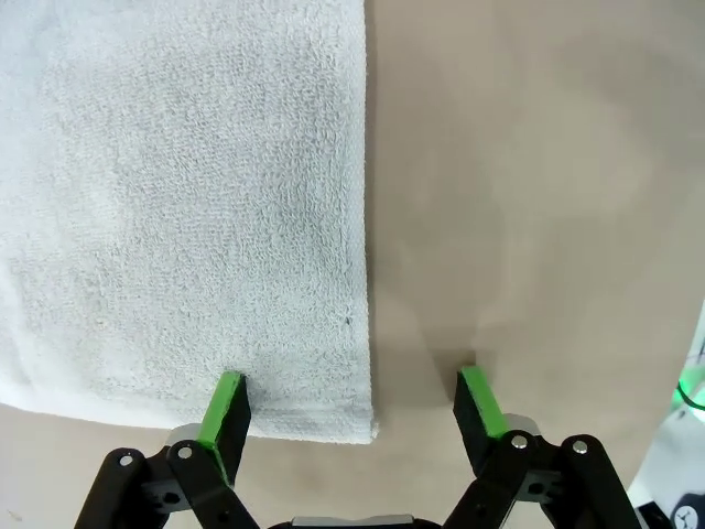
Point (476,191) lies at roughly 12.1 cm from the camera.
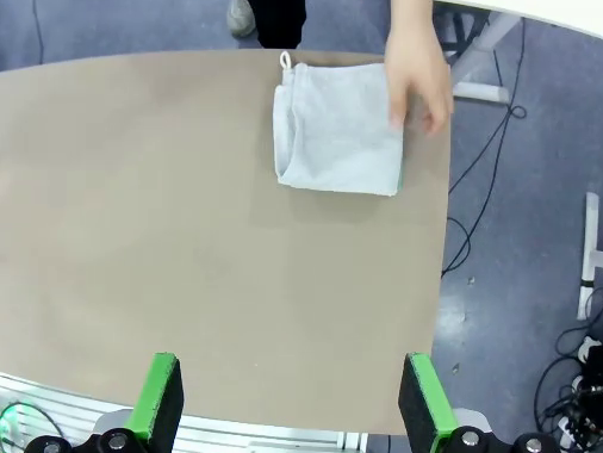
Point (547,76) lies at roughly 147.7 cm from the camera.
